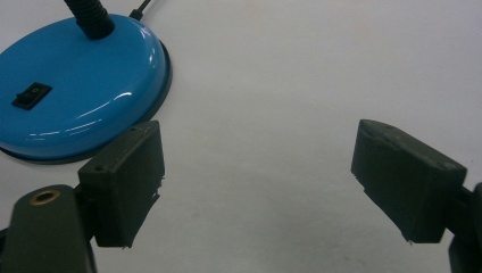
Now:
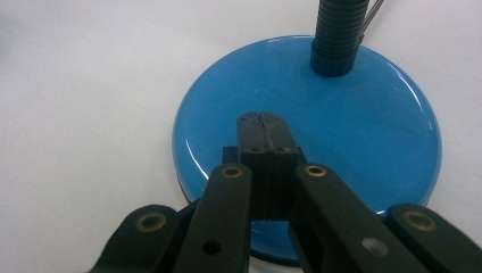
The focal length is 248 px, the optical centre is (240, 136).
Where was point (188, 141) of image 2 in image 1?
out of view
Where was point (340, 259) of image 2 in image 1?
on the gripper
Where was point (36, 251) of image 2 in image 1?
out of view
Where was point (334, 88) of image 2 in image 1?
[98, 45]
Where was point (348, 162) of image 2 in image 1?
[94, 85]
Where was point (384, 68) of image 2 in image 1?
[134, 27]
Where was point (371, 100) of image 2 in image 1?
[119, 48]
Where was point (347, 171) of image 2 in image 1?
[91, 90]
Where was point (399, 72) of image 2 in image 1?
[143, 28]
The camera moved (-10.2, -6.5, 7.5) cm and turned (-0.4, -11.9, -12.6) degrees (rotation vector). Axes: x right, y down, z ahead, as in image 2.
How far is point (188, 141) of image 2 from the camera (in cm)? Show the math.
Match in image 1: out of view, so can't triangulate
Estimated depth ≈ 12.7 cm
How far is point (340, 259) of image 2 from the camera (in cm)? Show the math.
Match in image 1: it moves with the camera, so can't triangulate
Estimated depth ≈ 4.9 cm
